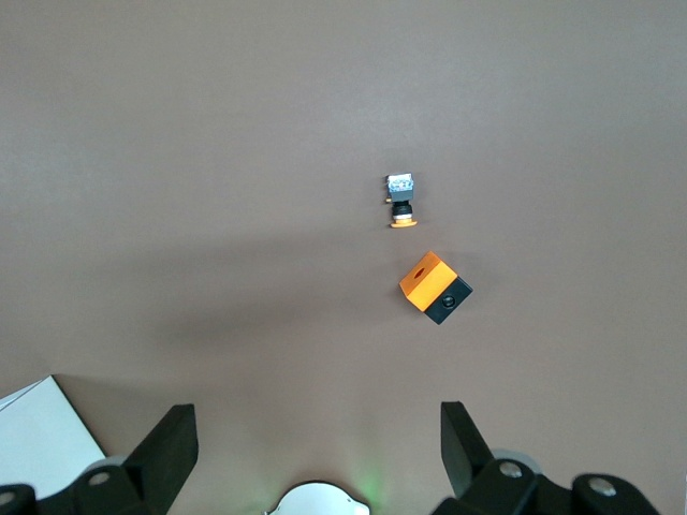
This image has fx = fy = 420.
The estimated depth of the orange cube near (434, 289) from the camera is 57 centimeters.
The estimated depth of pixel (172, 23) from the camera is 56 centimeters.
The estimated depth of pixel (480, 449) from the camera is 12 centimeters.
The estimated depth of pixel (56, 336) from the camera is 66 centimeters.
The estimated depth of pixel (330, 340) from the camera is 67 centimeters.
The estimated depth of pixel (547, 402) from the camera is 70 centimeters.
